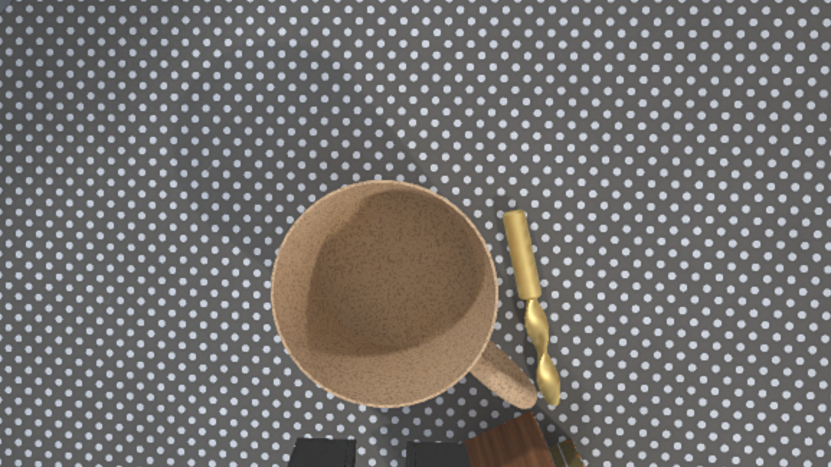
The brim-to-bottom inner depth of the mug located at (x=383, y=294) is 3.0 inches.
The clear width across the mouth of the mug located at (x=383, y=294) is 3.7 inches.
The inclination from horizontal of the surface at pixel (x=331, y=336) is 85°.
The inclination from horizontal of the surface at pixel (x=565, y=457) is 90°.
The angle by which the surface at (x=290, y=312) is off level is 87°.
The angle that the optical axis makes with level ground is 84°.
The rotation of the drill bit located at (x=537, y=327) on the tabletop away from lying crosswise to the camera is 78°.
